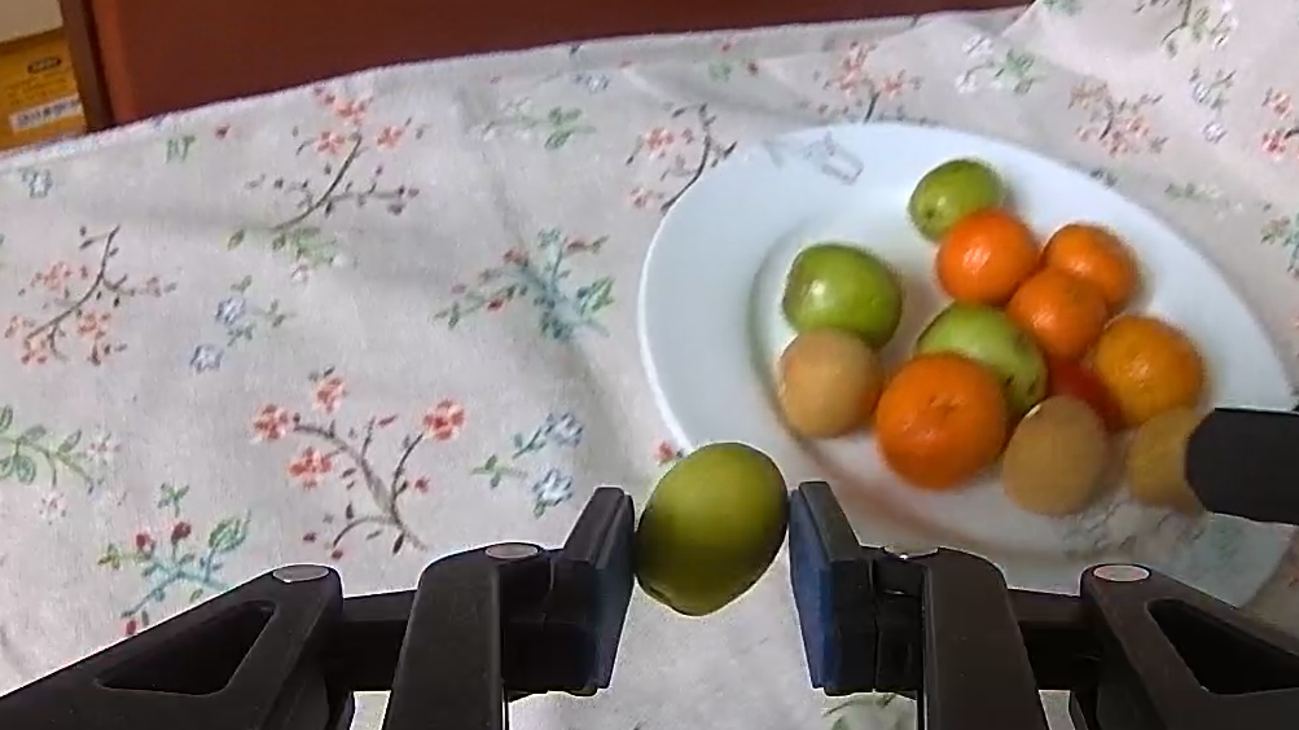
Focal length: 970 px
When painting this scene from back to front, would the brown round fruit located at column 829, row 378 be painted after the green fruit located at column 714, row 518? no
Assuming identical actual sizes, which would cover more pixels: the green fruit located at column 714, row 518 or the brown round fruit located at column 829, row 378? the green fruit
